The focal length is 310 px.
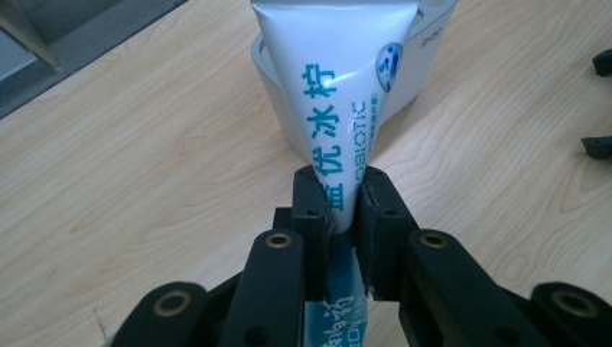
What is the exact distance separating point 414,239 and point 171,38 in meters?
0.408

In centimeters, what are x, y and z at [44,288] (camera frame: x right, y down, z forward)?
(-23.7, 10.4, 28.1)

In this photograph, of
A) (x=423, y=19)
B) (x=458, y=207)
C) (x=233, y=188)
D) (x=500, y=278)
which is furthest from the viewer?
(x=233, y=188)

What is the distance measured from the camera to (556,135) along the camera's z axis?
28.9 centimetres

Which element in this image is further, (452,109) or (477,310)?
(452,109)

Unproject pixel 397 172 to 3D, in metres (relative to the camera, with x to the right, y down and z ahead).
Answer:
(0.084, -0.001, 0.290)

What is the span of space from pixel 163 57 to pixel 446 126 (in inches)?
12.91

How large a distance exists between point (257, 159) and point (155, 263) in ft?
0.435

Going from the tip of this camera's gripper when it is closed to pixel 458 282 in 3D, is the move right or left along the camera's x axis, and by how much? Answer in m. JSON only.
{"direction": "right", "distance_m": 0.019}

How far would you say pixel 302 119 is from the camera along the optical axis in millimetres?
79

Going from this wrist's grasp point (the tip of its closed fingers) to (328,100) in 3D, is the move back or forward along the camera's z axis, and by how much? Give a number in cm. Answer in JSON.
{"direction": "back", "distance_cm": 4.0}

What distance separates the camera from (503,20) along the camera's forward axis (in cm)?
34.5

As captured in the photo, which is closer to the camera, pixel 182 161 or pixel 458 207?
pixel 458 207

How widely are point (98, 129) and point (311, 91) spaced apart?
354mm

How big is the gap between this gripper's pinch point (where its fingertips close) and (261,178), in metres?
0.195

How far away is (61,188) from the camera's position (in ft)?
1.046

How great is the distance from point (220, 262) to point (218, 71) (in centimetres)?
21.2

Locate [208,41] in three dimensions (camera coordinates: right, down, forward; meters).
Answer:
(-0.118, -0.159, 0.376)

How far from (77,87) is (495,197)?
1.522 feet

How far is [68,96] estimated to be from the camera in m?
0.364

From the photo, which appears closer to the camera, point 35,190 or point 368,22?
point 368,22

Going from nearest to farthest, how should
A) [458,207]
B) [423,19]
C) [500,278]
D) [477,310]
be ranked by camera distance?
[477,310] < [423,19] < [500,278] < [458,207]

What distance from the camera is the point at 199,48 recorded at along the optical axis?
0.373 meters

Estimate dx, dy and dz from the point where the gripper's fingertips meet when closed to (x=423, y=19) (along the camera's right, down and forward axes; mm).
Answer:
(69, -111, 96)

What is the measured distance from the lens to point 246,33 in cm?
37.4

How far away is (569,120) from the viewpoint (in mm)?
293

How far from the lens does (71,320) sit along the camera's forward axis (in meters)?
0.269
